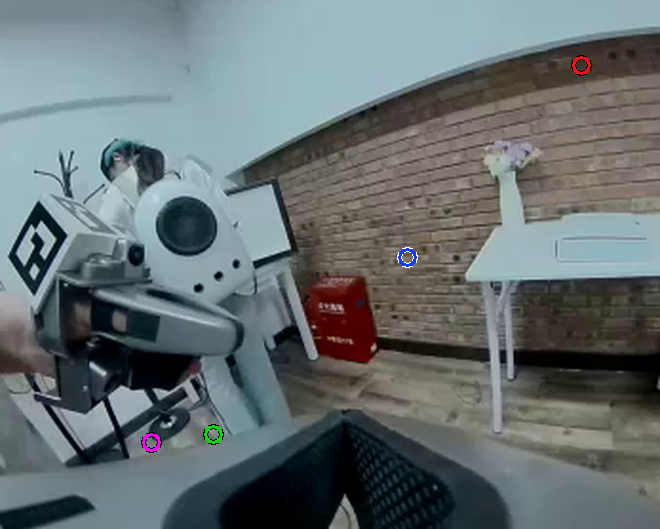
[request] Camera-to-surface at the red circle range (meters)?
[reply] 0.768
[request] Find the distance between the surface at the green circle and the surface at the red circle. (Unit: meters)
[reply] 2.542
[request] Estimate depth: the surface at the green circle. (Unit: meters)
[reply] 1.484
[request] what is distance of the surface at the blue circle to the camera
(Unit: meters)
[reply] 1.572
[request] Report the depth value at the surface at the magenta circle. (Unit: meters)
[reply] 1.487
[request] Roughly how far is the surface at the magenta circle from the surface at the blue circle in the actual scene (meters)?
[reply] 1.954
